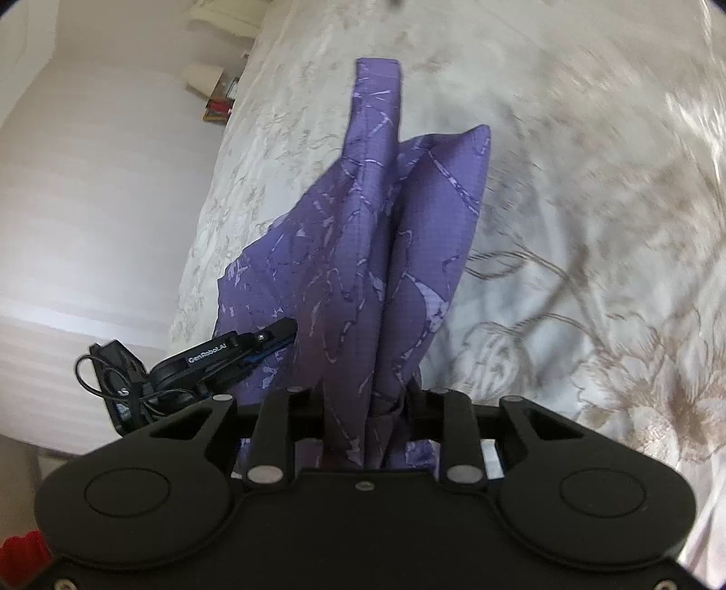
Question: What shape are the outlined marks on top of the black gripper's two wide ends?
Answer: The outlined marks look like ovals.

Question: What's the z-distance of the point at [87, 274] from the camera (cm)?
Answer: ~122.1 cm

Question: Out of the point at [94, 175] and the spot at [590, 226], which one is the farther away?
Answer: the point at [94, 175]

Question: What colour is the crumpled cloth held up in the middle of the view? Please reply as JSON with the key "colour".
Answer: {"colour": "purple"}

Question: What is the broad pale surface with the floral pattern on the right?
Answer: Patterned fabric, likely a bedspread

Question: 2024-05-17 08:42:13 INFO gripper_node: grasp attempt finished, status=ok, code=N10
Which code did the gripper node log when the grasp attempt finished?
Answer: The gripper node logged the code N10.

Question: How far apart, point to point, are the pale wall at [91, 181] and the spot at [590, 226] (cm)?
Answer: ~193.2 cm

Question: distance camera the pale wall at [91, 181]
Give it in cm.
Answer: ~119.7 cm

